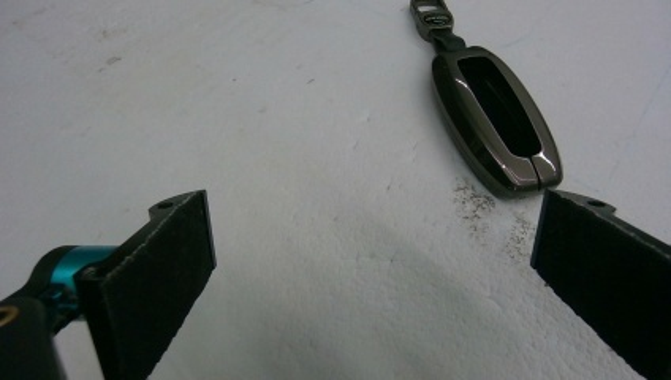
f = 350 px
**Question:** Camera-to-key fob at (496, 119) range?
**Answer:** ~15.1 cm.

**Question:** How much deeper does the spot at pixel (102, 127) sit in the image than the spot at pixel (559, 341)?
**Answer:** ~6.5 cm.

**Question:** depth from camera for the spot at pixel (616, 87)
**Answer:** ~17.8 cm.

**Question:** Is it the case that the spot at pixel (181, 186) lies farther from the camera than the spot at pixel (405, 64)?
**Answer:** Nope.

